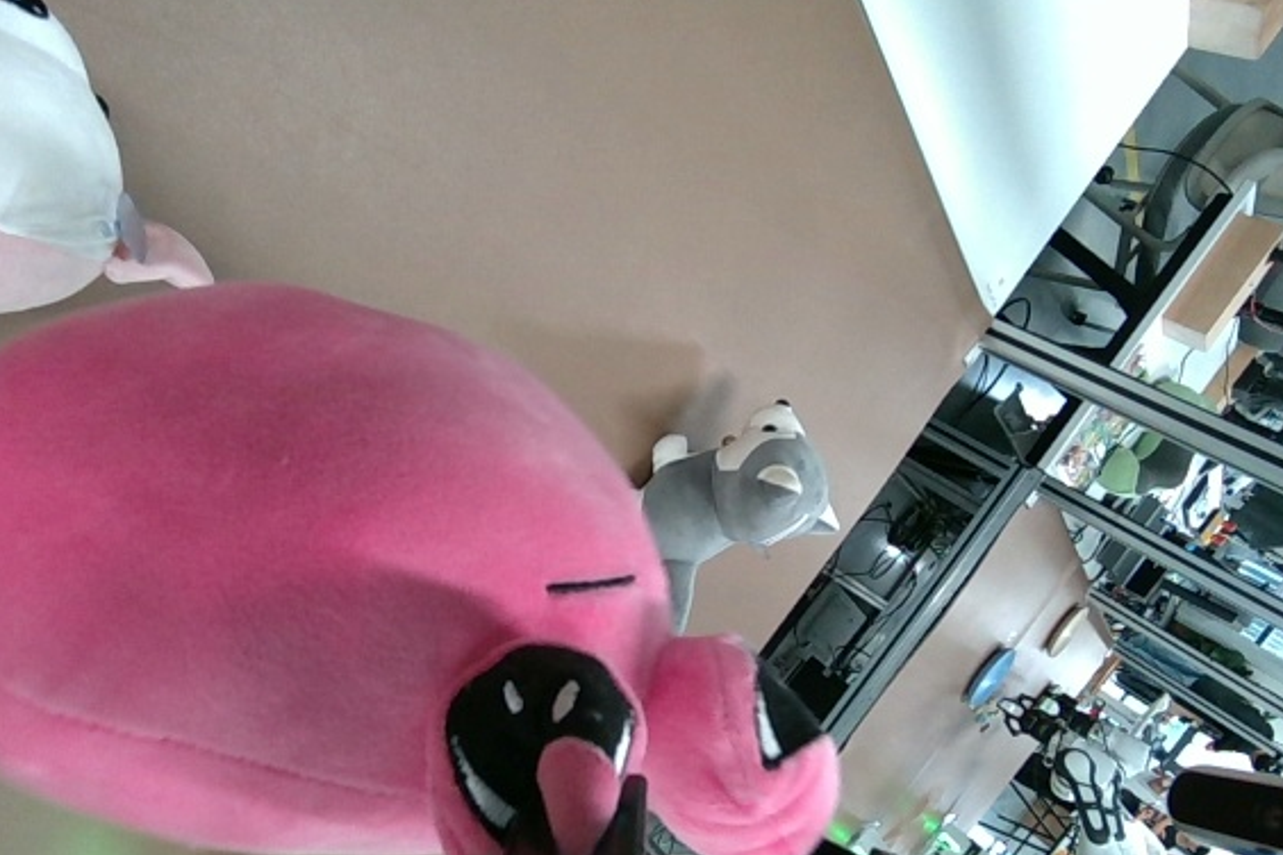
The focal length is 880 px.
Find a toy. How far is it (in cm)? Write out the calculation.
Position in the image: (19, 208)
Opposite edges: (58, 21), (58, 299)
Apparent size = 299 − 21 = 278 px
Real size ≈ 9.1 cm
Distance = focal length × real size / apparent size = 880 × 9.1 / 278 = 28.8 cm
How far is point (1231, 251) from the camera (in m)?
1.674
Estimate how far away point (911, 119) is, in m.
0.855
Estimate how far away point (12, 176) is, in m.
0.276
